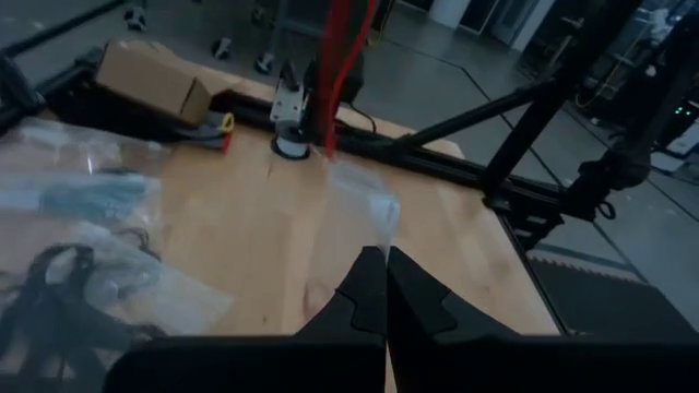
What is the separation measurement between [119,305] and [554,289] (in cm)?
190.2

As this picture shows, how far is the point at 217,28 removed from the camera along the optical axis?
2886 millimetres

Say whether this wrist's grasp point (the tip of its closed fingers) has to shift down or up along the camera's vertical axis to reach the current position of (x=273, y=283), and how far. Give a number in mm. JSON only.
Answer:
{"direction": "down", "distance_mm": 71}

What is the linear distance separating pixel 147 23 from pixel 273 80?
1.014m

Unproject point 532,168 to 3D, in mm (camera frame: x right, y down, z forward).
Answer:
(1539, -263, 2997)

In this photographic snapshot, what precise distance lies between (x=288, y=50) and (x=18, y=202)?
2.914 meters

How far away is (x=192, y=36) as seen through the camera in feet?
8.547

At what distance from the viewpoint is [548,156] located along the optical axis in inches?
132.81

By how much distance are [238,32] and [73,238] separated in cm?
312.4

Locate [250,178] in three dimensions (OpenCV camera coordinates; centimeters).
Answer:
(-14.2, -3.0, 49.6)

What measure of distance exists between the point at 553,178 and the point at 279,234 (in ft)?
10.226

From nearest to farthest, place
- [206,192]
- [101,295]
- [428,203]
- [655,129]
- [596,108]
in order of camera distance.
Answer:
1. [101,295]
2. [206,192]
3. [428,203]
4. [655,129]
5. [596,108]

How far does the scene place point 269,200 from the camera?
475mm

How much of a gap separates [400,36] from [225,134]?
5013 millimetres

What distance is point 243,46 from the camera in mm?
2788

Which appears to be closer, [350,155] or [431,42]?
[350,155]

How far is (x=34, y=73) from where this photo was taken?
5.511 ft

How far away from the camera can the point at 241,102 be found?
614 millimetres

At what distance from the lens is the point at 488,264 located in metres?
0.535

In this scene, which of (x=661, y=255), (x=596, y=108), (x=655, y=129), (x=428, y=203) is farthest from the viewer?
(x=596, y=108)

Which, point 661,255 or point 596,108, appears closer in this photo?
point 661,255

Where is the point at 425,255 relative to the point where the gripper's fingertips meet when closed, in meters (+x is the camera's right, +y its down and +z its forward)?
(0.094, 0.061, 0.389)

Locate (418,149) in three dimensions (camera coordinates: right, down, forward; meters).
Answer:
(0.131, -0.099, 0.691)

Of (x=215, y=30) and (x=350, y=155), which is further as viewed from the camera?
(x=215, y=30)

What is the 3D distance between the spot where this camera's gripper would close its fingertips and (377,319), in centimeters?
4.6

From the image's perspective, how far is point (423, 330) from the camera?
65 mm

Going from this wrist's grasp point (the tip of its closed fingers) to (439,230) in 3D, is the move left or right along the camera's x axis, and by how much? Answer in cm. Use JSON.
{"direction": "right", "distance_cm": 12.8}
